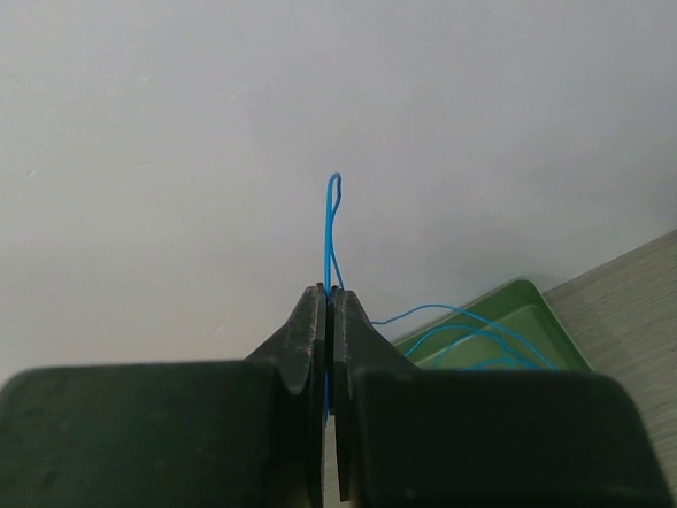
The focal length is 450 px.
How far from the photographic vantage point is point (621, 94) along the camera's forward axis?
0.29m

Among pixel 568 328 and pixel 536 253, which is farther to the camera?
pixel 568 328

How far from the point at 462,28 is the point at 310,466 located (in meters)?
0.24

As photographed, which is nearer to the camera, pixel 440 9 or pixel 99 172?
pixel 440 9

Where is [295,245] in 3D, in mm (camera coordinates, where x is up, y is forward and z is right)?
(6, 336, -32)

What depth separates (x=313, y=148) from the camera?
273 mm

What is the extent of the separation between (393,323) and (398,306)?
0.100 feet

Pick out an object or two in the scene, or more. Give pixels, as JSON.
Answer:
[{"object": "thin blue cable", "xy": [332, 201]}]

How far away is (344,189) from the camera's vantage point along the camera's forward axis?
304 mm

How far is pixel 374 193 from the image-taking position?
31.3 centimetres

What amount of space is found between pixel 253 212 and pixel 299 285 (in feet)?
0.31

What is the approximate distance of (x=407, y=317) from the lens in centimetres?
45.5

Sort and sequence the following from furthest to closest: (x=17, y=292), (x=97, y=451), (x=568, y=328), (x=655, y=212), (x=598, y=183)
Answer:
(x=568, y=328) → (x=655, y=212) → (x=598, y=183) → (x=17, y=292) → (x=97, y=451)

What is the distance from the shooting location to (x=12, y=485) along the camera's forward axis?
29mm

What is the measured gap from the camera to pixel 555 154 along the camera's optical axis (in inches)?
12.72

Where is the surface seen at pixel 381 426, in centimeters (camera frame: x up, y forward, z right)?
(-1.2, 3.2, 0.3)

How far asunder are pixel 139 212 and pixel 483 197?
0.24 metres

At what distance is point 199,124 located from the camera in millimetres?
244
